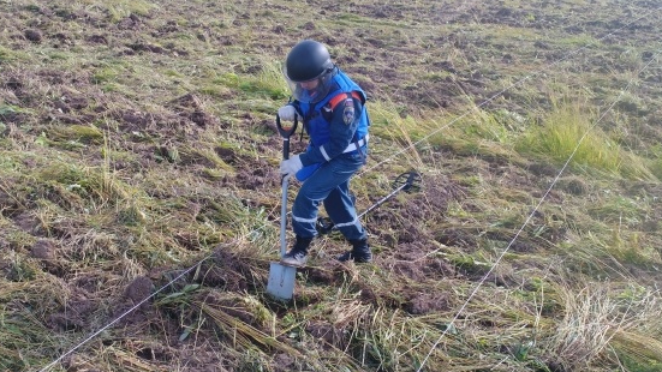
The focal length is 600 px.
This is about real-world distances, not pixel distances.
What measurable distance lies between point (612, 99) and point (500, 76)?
1.67m

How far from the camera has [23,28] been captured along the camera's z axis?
30.5ft

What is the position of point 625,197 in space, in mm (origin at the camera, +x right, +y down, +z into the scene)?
(2614, 103, 5527)

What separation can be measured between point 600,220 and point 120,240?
3827mm

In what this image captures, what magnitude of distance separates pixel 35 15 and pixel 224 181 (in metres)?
7.13

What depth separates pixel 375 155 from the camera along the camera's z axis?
6100 millimetres

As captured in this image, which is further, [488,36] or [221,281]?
[488,36]

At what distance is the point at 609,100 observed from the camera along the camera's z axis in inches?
325

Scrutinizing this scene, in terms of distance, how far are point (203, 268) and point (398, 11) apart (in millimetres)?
11586

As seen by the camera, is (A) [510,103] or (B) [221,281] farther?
(A) [510,103]

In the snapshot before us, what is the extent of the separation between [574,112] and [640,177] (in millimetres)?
1157

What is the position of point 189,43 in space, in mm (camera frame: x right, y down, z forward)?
(-2275, -2280, 9491)

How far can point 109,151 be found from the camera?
545 cm

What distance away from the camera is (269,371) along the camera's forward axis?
317 cm

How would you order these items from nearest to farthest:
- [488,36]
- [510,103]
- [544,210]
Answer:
[544,210], [510,103], [488,36]

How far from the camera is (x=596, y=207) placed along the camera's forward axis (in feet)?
17.4

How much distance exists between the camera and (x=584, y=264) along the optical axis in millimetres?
4453

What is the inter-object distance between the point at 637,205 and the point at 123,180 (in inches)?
174

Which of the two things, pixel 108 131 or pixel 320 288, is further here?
pixel 108 131

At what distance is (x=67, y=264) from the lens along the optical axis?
12.6 ft

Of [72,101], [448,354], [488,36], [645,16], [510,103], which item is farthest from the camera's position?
[645,16]

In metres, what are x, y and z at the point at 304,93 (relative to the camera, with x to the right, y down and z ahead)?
(-0.16, -0.55, 3.57)

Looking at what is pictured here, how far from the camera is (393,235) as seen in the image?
466 centimetres
